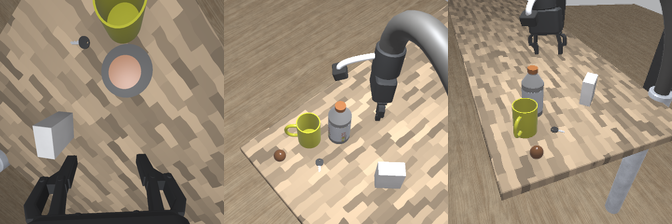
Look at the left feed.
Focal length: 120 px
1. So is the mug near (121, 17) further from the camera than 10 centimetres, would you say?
yep
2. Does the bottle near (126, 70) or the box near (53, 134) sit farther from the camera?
the box
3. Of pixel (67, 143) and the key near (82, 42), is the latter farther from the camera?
nope
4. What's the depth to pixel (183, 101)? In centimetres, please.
about 26.2 centimetres
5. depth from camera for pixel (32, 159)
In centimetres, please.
about 37.8 centimetres
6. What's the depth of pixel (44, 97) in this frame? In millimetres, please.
about 306 millimetres
